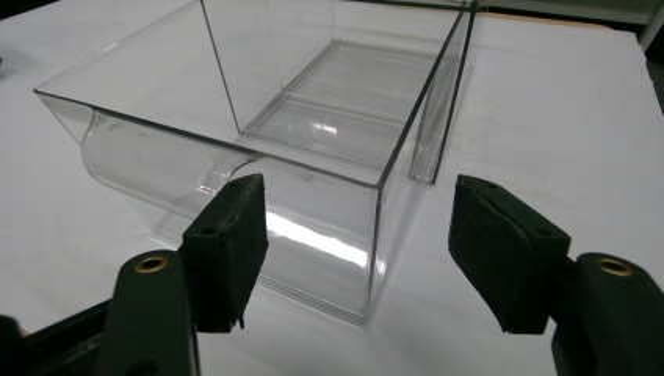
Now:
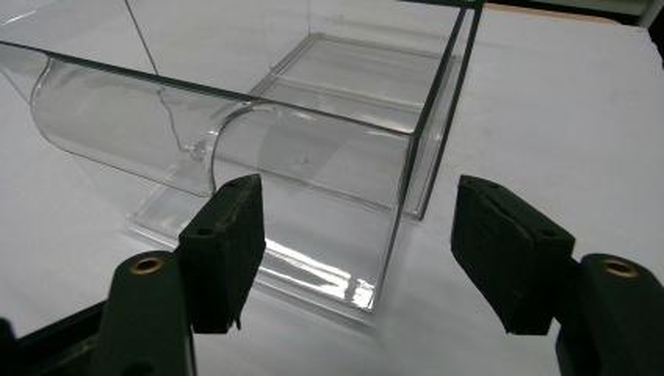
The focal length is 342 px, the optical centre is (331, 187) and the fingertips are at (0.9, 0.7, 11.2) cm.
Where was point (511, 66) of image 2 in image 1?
[511, 66]
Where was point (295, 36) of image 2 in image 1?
[319, 44]
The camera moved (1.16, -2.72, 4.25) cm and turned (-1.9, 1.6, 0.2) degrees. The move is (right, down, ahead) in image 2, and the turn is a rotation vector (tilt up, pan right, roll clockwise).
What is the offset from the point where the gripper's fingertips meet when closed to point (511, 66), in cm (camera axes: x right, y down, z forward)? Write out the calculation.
Same point in image 1: (511, 66)
Lens distortion: small
Corrected for the turn = (511, 66) rotated by (1.9, -1.6, -0.2) degrees = (501, 54)
Parallax in y = 54 - 66 = -12 px
Pixels from centre = 54 - 187 = -133 px
Depth = (focal length · move down - pixels from centre · move ahead) / parallax = (342 · (-2.72) - (-133) · 4.25) / (-12) = (-930.24 - (-565.25)) / (-12) = -364.99 / (-12) = 30.4 cm
Right of the camera ≈ 16.2 cm
Down from the camera ≈ -10.9 cm
Offset = (right, down, depth) - fingertips = (16.2, -10.9, 30.4) - (0.9, 0.7, 11.2) = (15.3, -11.6, 19.2) cm
Between the fingers? no
